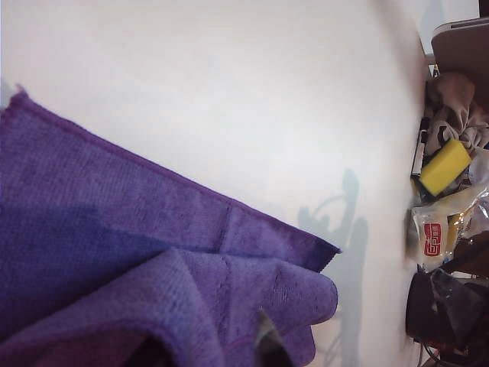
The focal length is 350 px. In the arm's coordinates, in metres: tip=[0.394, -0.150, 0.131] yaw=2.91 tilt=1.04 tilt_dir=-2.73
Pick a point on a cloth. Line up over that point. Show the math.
Cloth: at (114, 213)
Where the gripper would land: (60, 275)
Gap right in the image: about 0.023 m
Gap up in the image: about 0.025 m
Image right, in the arm's axes = (cos(yaw), sin(yaw)) = (cos(2.91), sin(2.91)) = (-0.973, 0.230)
Image up, in the arm's axes = (-sin(yaw), cos(yaw)) = (-0.230, -0.973)
Move = gap right * image right + gap up * image up = 0.023 * (-0.973, 0.230) + 0.025 * (-0.230, -0.973) = (-0.028, -0.019) m
Target = tip + move = (0.394, -0.150) + (-0.028, -0.019) = (0.366, -0.169) m
Length of the move = sqrt((-0.028)^2 + (-0.019)^2) = 0.034 m
Already lined up (within 0.02 m)? 0.034 >= 0.02, so no
